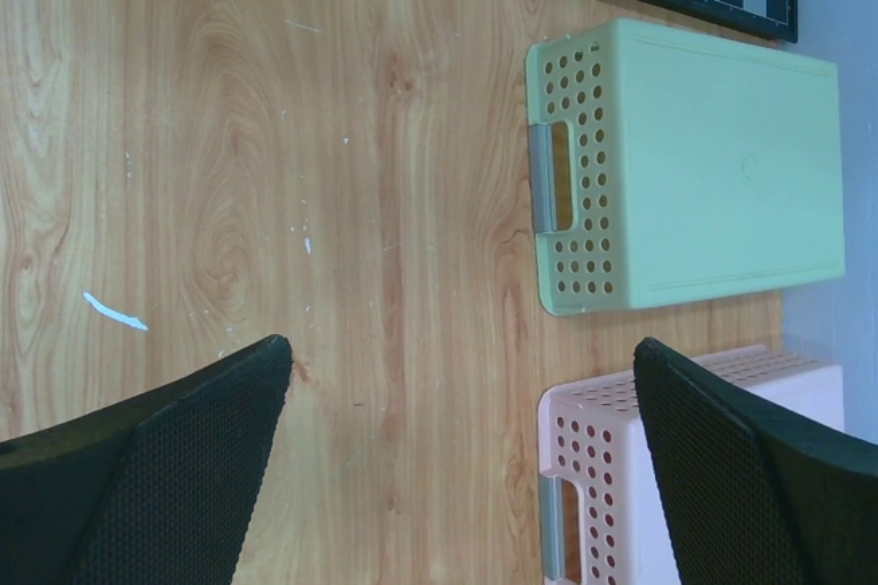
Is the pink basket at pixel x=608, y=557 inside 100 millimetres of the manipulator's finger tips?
no
